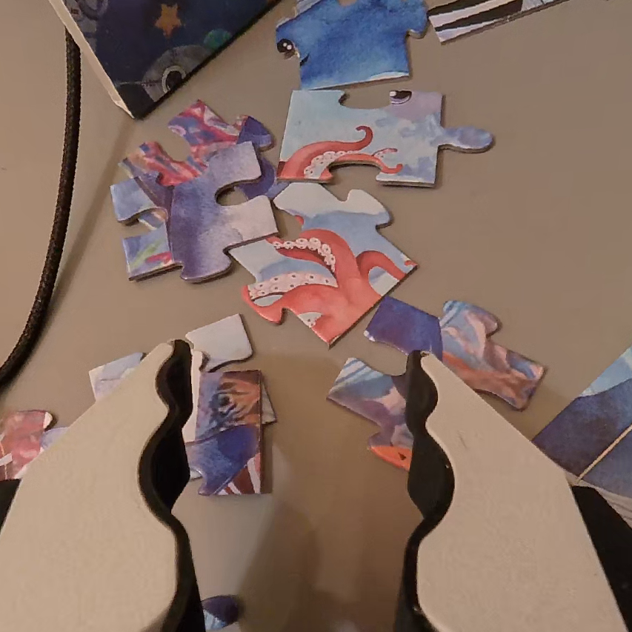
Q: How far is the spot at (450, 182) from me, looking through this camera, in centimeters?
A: 18.4 cm, roughly.
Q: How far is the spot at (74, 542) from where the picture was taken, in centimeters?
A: The spot at (74, 542) sits about 7.7 cm away.
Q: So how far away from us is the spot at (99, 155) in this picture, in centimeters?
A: Estimated at 20.4 cm.
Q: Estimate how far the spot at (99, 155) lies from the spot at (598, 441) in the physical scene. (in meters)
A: Somewhere around 0.172 m.
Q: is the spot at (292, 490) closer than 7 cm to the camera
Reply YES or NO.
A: NO
